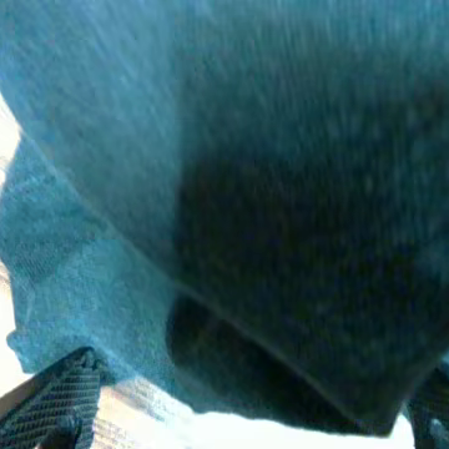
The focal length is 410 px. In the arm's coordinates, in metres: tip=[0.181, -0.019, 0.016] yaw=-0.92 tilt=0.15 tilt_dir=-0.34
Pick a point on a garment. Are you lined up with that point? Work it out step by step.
Garment: at (317, 175)
Going straight down, the gripper lands at: (240, 309)
Error right in the image ≈ 0.021 m
Error up in the image ≈ 0.039 m
Image right, in the arm's axes = (cos(yaw), sin(yaw)) = (cos(-0.92), sin(-0.92)) = (0.606, -0.796)
Image up, in the arm's axes = (-sin(yaw), cos(yaw)) = (0.796, 0.606)
Move = error right · image right + error up · image up = 0.021 · (0.606, -0.796) + 0.039 · (0.796, 0.606) = (0.044, 0.007) m
Goal = tip + move = (0.181, -0.019) + (0.044, 0.007) = (0.225, -0.012) m
Distance to move = √(0.044² + 0.007²) = 0.045 m
Lined up (within 0.02 m)? 0.045 ≥ 0.02, so no
